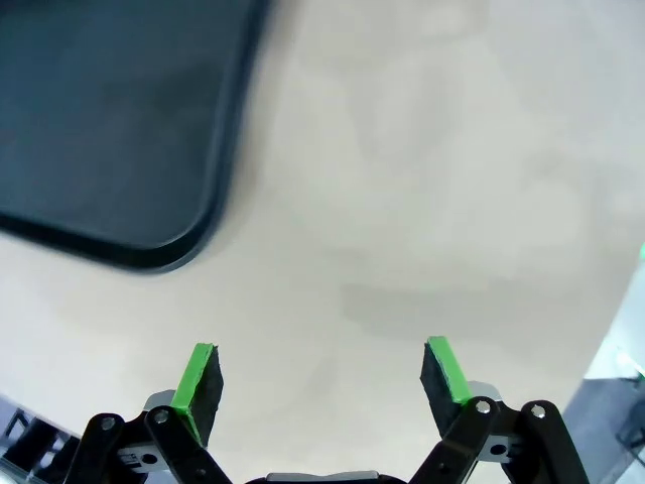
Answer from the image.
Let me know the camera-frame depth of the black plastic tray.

18.4 cm.

